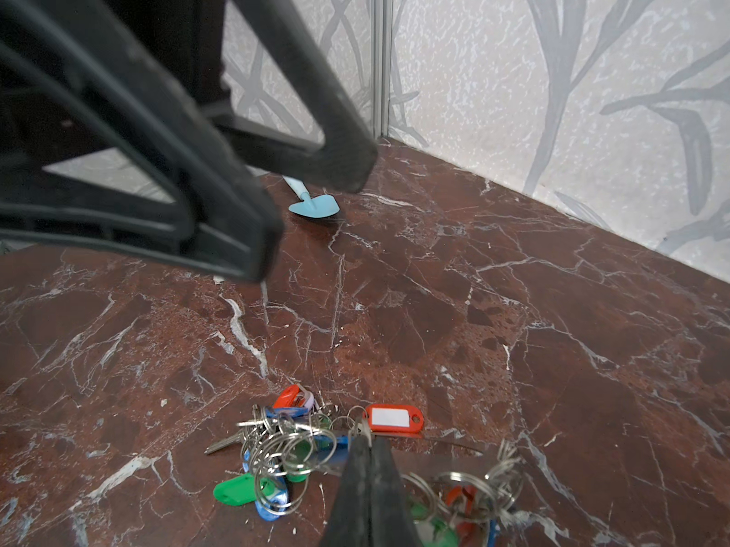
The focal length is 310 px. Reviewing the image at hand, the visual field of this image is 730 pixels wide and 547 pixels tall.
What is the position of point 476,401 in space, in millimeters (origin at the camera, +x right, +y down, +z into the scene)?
(95, 102, 262)

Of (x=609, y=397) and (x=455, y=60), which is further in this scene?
(x=455, y=60)

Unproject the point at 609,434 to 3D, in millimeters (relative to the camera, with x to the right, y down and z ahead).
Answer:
(193, 118, 241)

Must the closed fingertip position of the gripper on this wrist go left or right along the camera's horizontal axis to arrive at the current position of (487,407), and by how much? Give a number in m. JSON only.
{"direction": "right", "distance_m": 0.104}

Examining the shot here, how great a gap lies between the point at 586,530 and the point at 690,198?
413 mm

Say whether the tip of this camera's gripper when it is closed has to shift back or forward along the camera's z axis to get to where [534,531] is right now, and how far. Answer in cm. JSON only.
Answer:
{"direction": "forward", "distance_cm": 10.5}

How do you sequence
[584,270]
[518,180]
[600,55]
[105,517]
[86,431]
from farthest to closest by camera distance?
[518,180] → [600,55] → [584,270] → [86,431] → [105,517]

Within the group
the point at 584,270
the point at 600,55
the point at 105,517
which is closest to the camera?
the point at 105,517

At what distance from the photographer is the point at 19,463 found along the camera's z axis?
0.232 metres

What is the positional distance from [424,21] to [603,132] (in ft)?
1.236

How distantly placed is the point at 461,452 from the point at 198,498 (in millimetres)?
191

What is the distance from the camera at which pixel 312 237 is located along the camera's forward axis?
439mm

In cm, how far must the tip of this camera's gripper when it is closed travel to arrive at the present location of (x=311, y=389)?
18.9

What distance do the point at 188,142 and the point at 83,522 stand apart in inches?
11.40

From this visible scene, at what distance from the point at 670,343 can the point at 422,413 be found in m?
0.260

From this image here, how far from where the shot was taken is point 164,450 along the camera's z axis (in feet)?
0.779

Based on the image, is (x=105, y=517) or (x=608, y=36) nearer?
(x=105, y=517)

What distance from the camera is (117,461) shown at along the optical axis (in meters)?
0.232

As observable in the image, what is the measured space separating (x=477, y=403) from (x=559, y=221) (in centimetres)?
32.6

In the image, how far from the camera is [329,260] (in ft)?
1.312

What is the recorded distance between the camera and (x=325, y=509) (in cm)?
20.8

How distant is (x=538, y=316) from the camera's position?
0.327 m

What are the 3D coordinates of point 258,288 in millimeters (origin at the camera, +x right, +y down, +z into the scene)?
(-126, 17, 366)

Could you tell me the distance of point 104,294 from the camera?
363 millimetres

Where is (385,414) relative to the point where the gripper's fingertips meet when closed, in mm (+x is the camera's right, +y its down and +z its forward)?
(18, 56, 156)

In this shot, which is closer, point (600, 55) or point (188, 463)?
point (188, 463)

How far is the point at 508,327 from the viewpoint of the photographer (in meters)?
0.317
